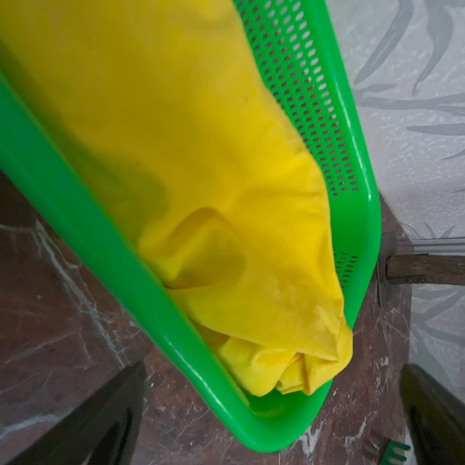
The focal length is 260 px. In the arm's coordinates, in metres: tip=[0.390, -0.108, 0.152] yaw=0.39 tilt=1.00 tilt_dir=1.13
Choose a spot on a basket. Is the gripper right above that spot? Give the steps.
Basket: at (288, 28)
Spot straight below the gripper: (200, 353)
Gap right in the picture ≈ 0.097 m
Gap up in the picture ≈ 0.243 m
Picture right, in the arm's axes = (cos(yaw), sin(yaw)) = (cos(0.39), sin(0.39)) = (0.925, 0.380)
Picture up, in the arm's axes = (-sin(yaw), cos(yaw)) = (-0.380, 0.925)
Move = gap right × picture right + gap up × picture up = 0.097 × (0.925, 0.380) + 0.243 × (-0.380, 0.925) = (-0.003, 0.262) m
New position = tip + move = (0.390, -0.108) + (-0.003, 0.262) = (0.387, 0.154) m
Distance to move = √((-0.003)² + 0.262²) = 0.262 m
Lined up (within 0.02 m)? 0.262 ≥ 0.02, so no
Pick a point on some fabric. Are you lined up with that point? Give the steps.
Fabric: at (164, 176)
Spot straight below the gripper: (200, 353)
Gap right in the picture ≈ -0.015 m
Gap up in the picture ≈ 0.081 m
Picture right, in the arm's axes = (cos(yaw), sin(yaw)) = (cos(0.39), sin(0.39)) = (0.925, 0.380)
Picture up, in the arm's axes = (-sin(yaw), cos(yaw)) = (-0.380, 0.925)
Move = gap right × picture right + gap up × picture up = -0.015 × (0.925, 0.380) + 0.081 × (-0.380, 0.925) = (-0.045, 0.069) m
New position = tip + move = (0.390, -0.108) + (-0.045, 0.069) = (0.345, -0.039) m
Distance to move = √((-0.045)² + 0.069²) = 0.082 m
Lined up (within 0.02 m)? 0.082 ≥ 0.02, so no
